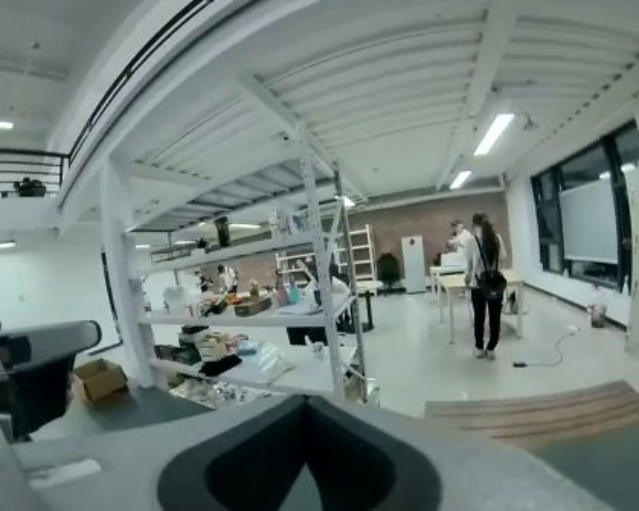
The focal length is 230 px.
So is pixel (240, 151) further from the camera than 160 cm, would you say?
yes

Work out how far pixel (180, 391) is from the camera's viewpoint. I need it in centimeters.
181.9 cm

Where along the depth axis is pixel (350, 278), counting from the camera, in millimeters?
1610 mm

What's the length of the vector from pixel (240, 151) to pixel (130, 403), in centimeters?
308.5 cm

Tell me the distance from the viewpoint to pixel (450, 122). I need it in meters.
2.640 m

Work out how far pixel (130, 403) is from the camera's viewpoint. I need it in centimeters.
142.0 cm

